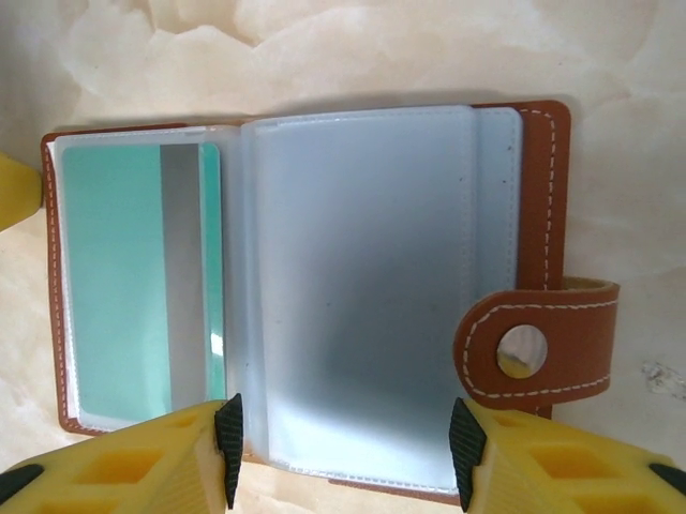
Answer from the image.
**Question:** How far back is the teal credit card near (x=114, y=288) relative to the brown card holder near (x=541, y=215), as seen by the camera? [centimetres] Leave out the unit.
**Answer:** 3.2

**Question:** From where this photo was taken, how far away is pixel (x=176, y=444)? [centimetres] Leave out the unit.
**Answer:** 7.0

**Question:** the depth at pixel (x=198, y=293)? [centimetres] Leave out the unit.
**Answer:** 12.2

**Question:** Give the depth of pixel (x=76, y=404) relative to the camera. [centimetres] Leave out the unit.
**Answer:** 14.5

